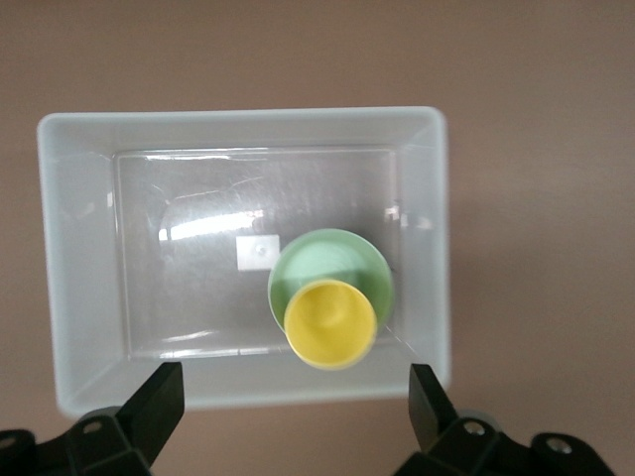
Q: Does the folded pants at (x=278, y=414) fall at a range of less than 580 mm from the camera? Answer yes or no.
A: not found
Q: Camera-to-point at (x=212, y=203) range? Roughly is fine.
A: 403 mm
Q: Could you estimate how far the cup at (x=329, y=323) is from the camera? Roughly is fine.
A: 365 mm
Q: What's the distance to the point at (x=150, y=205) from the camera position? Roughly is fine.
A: 398 mm
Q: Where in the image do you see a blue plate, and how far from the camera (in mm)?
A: no blue plate in this image
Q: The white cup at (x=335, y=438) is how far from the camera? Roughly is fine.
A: no white cup in this image
